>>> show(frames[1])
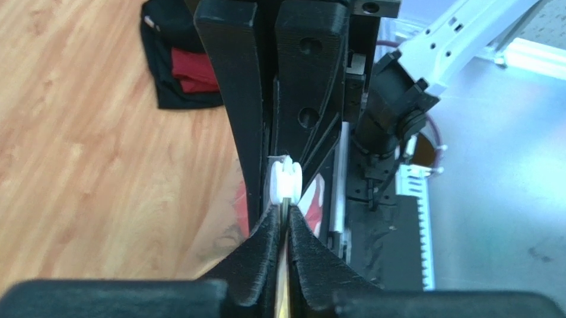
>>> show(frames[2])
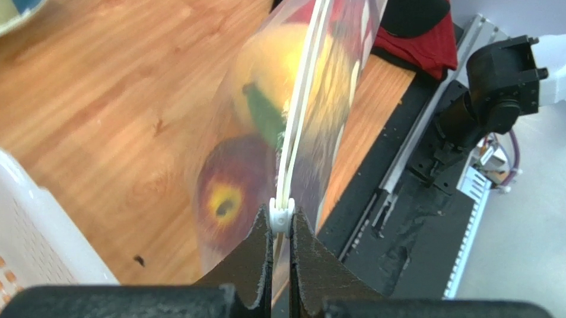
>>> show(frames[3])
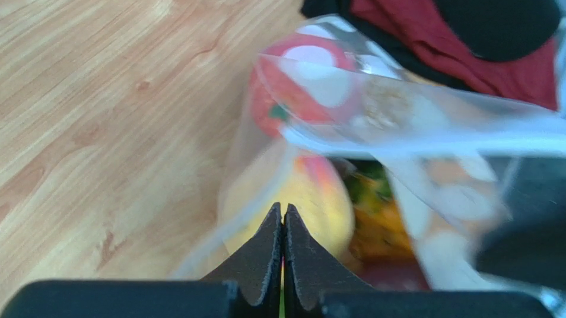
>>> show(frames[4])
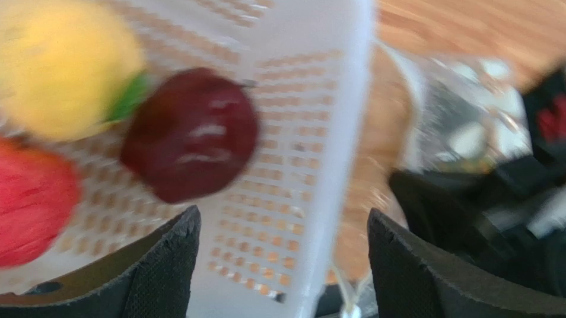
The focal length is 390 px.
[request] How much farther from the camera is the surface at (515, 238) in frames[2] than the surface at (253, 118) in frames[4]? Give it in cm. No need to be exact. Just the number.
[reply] 25
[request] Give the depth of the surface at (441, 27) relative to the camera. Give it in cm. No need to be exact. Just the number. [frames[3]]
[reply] 36
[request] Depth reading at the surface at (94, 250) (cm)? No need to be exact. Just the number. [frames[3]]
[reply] 23
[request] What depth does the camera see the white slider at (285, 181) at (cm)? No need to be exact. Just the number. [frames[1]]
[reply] 15
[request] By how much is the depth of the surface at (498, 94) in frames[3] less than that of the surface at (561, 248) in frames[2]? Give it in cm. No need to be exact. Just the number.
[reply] 14
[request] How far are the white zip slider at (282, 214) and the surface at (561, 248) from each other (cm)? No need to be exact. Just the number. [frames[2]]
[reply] 54
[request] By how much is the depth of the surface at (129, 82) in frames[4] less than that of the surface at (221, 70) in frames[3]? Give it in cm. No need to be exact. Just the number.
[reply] 10
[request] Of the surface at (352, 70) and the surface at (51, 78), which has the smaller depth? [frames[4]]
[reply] surface at (51, 78)
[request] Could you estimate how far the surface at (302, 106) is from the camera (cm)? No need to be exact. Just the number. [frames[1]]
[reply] 15
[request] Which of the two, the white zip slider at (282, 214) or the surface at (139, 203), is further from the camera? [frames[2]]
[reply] surface at (139, 203)
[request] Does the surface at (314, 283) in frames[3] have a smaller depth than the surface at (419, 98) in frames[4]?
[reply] Yep.
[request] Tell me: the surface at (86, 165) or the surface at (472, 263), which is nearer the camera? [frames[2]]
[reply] surface at (86, 165)
